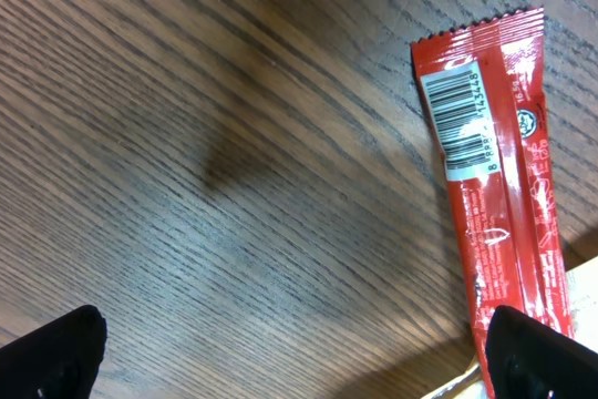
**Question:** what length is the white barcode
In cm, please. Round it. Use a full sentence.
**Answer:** Physically, the white barcode is about 3 centimeters in length.

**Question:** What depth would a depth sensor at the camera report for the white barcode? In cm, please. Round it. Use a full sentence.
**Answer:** Relative to the camera, the white barcode sits at a depth of 10 centimeters.

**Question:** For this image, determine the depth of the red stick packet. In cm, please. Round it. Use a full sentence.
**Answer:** In this image, the depth of the red stick packet is roughly 10 centimeters.

